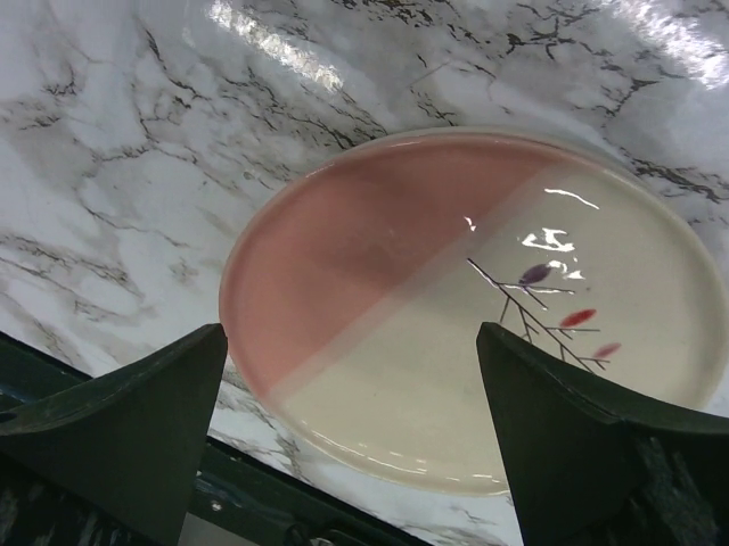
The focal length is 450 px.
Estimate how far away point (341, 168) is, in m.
0.15
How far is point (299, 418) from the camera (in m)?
0.25
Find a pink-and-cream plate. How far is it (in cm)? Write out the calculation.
Location: (362, 283)
Edges: (255, 394), (674, 214)
Size in the image = sqrt((674 - 255)**2 + (394 - 214)**2) = 456 px
Real size ~ 20.3 cm
Depth = focal length * real size / size in the image = 450 * 20.3 / 456 = 20.0 cm
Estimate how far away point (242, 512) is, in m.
0.39
